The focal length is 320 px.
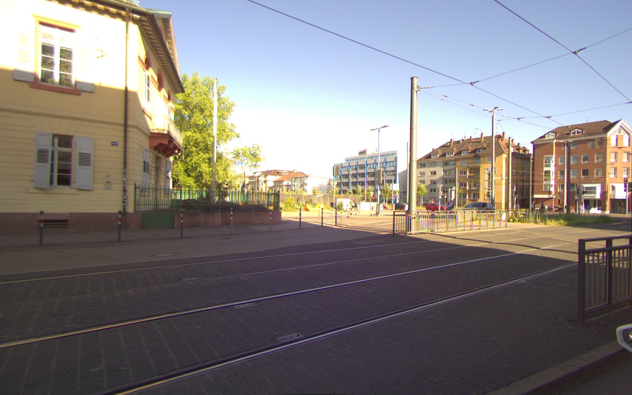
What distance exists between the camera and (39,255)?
7845mm

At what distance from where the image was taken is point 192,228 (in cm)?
1408

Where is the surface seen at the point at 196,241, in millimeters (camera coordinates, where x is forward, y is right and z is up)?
(10793, -4067, -1318)

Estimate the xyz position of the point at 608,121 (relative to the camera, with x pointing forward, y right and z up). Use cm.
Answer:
(7308, 6536, 1687)

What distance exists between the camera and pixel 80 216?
13.0 metres

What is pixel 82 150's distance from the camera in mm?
12918

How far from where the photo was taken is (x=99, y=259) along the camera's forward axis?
7417mm

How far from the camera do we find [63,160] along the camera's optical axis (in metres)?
12.9

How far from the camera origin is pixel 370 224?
18205 millimetres

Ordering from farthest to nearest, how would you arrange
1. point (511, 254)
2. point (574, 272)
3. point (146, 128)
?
point (146, 128), point (511, 254), point (574, 272)

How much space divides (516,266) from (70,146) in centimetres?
1568

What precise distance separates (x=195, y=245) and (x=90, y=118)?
7.85m

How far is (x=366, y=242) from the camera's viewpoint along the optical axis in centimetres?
1042

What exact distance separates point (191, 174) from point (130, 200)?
4396cm

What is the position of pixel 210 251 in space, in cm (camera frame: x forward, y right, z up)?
(855, -285, -131)

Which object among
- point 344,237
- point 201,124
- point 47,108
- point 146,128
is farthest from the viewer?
point 201,124

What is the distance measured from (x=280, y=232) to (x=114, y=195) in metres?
7.16

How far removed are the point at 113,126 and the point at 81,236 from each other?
4.92 meters

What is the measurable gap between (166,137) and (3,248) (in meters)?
9.52

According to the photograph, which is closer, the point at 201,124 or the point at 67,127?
the point at 67,127

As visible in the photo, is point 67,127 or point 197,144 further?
point 197,144

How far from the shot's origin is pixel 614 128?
77.1m

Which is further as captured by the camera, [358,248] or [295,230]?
[295,230]
